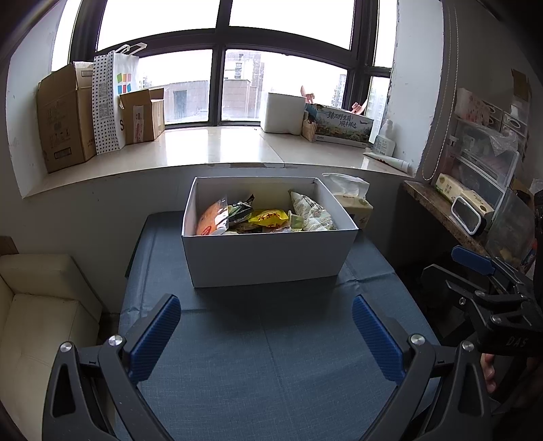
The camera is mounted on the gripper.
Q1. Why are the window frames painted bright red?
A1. They are not red; they are black.

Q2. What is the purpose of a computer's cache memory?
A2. It keeps frequently used data close to the processor so that the data can be accessed more quickly.

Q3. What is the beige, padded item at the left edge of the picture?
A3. An upholstered seat

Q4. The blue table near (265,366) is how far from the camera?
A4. About 256 millimeters from the camera.

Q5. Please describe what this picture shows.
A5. A robot or hand-held gripper's camera looks over a dark blue-grey table holding an open white bin of assorted packaged items, with a ledge of boxes and large windows behind it.

